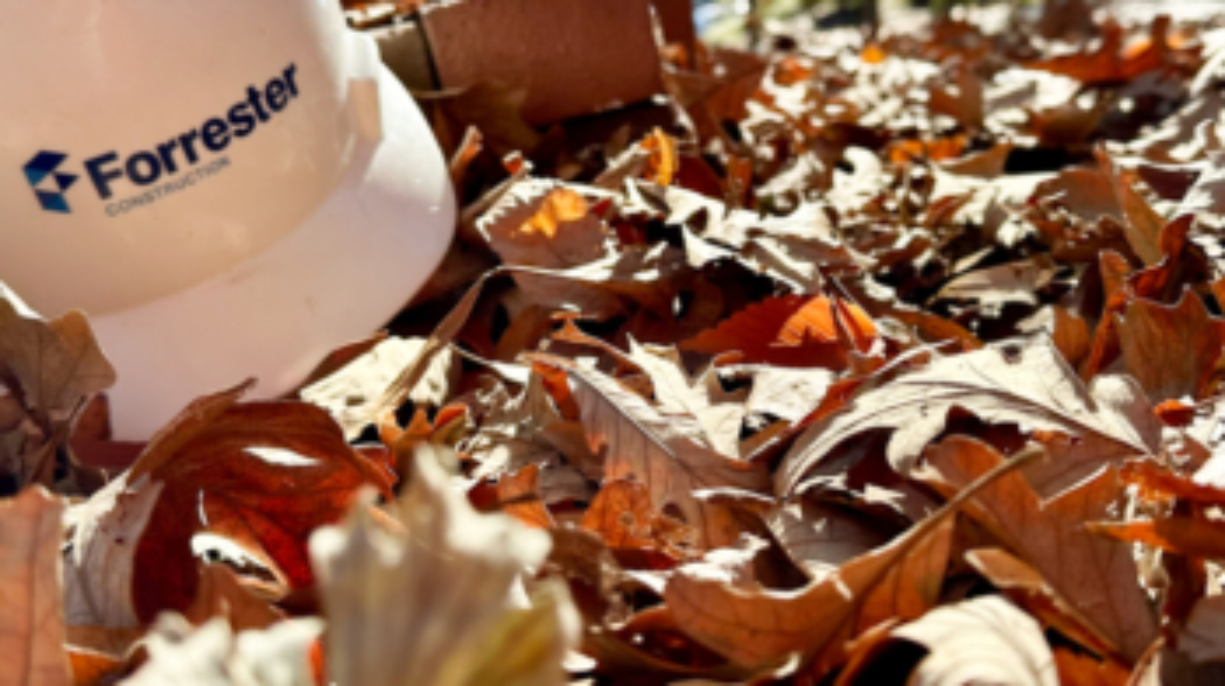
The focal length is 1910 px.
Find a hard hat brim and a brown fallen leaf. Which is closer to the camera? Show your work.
Hard hat brim: at (292, 285), depth ≈ 75.9 cm
Brown fallen leaf: at (981, 397), depth ≈ 55.8 cm
Depths: 55.8 < 75.9
Answer: brown fallen leaf
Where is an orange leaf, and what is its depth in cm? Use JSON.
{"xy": [792, 334], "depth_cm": 65.6}
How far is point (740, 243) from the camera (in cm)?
74.1
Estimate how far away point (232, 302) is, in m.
0.749
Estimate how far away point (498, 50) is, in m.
0.932
